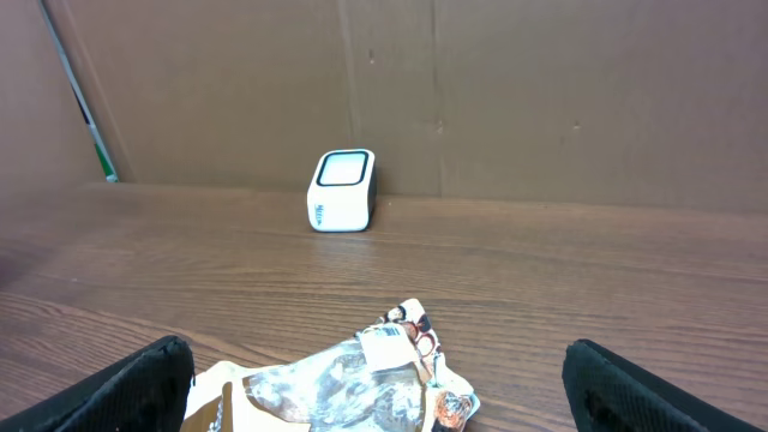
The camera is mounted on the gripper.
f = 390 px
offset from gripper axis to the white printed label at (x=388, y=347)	0.5 cm right, then 15.3 cm down
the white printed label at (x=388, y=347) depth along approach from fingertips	16.6 cm
